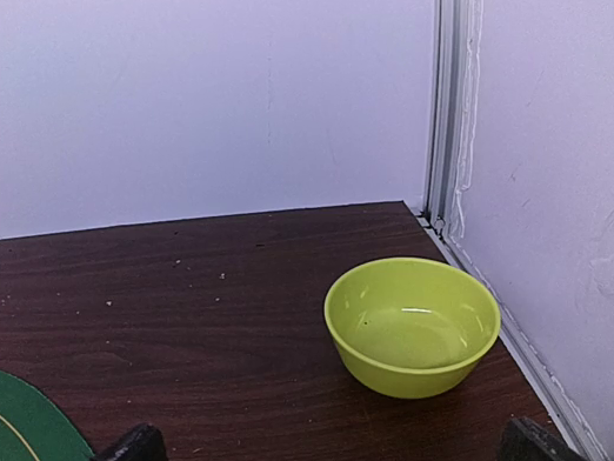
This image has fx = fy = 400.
Query: How far back from the lens is pixel column 309, row 115? Give it in cm.
Result: 44.8 cm.
Query: Quick one: depth of pixel column 565, row 122? Give it in cm.
Result: 25.9 cm.
Query: what is distance between pixel column 352, row 198 and pixel column 565, row 122
Give it in cm.
Result: 28.3 cm.
Query: Along the viewing direction, how far away is pixel column 551, row 451? Give it in cm.
Result: 6.7 cm.
Query: Pixel column 471, row 220 is it farther from camera than pixel column 433, row 423?
Result: Yes.
